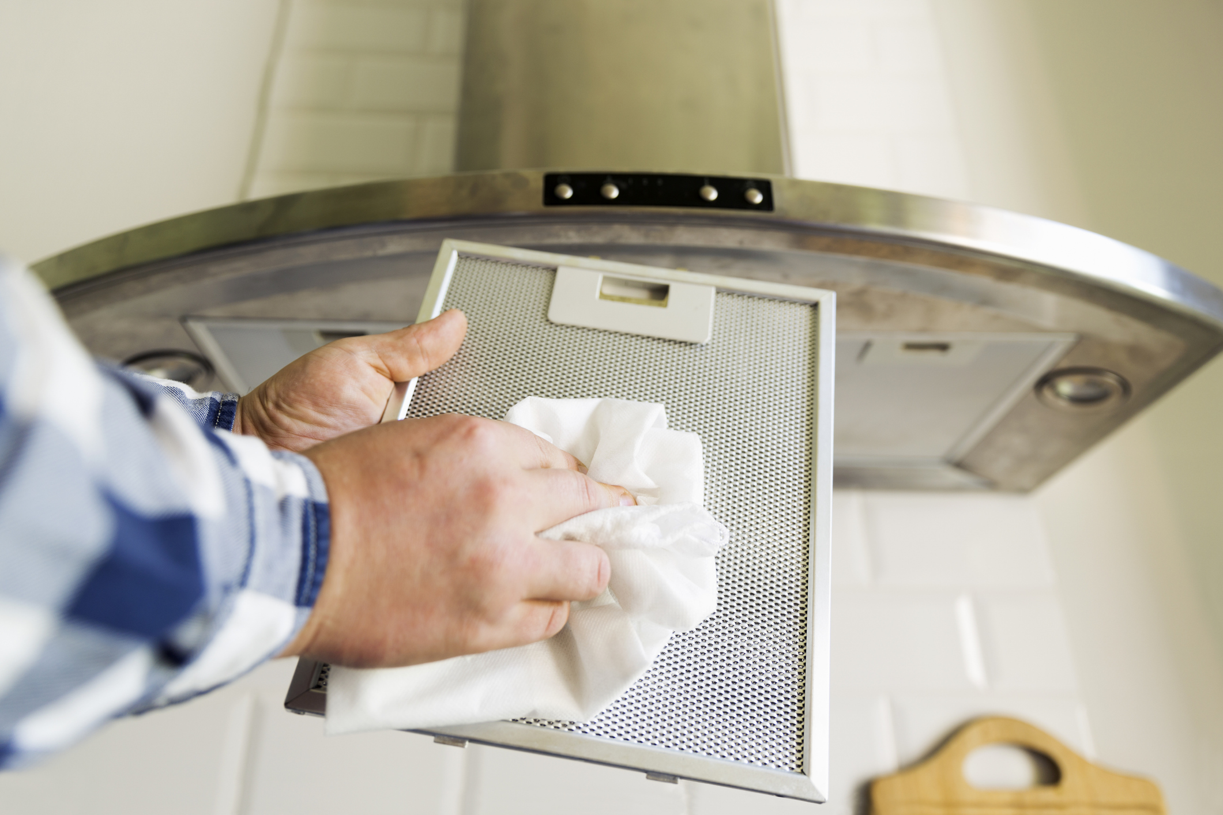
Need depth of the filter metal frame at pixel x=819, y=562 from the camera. Approximately 0.494 meters.
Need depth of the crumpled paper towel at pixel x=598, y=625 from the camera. Approximately 0.451 meters.
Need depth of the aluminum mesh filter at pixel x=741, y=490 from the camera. Approximately 0.514 meters.
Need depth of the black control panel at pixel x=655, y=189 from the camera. Approximately 0.667 meters.
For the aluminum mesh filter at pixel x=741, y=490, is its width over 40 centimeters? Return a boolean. False
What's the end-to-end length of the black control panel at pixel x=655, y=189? Approximately 0.171 meters.
